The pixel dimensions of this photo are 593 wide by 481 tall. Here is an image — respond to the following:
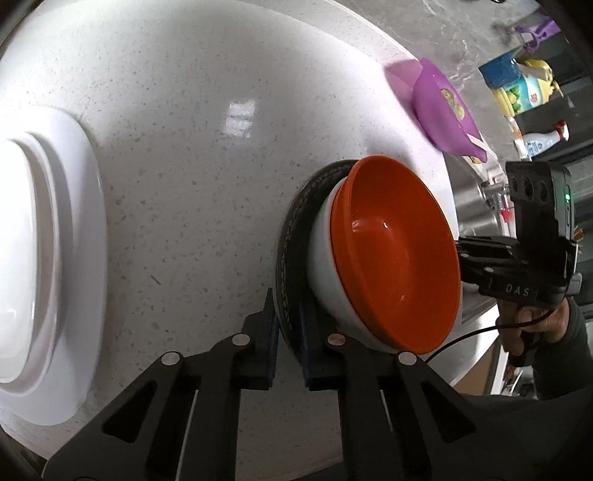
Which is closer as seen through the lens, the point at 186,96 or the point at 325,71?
the point at 186,96

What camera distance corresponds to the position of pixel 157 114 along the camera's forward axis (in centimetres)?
12.6

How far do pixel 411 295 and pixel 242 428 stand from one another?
0.531 ft

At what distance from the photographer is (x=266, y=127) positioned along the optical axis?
170 millimetres

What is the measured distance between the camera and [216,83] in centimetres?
15.3

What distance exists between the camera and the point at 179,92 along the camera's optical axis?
0.136 m

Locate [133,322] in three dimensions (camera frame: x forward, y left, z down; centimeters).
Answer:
(10.3, 8.9, 4.6)

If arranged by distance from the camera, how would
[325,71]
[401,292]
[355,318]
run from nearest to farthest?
[355,318] < [401,292] < [325,71]

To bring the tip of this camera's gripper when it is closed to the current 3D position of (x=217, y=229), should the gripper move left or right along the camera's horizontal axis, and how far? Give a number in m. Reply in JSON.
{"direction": "left", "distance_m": 0.045}

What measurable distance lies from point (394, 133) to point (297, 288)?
292 mm

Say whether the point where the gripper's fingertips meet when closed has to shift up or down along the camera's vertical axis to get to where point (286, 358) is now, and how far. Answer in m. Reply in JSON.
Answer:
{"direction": "down", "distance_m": 0.046}

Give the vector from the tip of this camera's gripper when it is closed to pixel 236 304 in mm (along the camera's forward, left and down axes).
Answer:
(6, 32, 3)

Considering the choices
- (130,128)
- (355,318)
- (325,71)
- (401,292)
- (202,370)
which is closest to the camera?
(202,370)

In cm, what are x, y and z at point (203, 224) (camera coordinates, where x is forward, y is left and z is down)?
(13.5, 5.3, -1.2)

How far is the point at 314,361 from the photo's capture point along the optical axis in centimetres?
7.1

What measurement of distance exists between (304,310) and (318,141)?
6.27 inches

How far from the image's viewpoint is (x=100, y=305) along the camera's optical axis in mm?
85

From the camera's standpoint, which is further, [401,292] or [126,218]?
[401,292]

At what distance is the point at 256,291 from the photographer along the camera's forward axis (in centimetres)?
14.4

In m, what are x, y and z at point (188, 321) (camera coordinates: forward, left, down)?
(0.120, 0.059, 0.046)

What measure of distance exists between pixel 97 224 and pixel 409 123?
432 mm

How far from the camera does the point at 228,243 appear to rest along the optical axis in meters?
0.141

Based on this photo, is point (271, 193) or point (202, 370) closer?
point (202, 370)

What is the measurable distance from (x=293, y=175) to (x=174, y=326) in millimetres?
139

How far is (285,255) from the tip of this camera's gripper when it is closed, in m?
0.036

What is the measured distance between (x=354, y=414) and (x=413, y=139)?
39.0cm

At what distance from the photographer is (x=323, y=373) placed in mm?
65
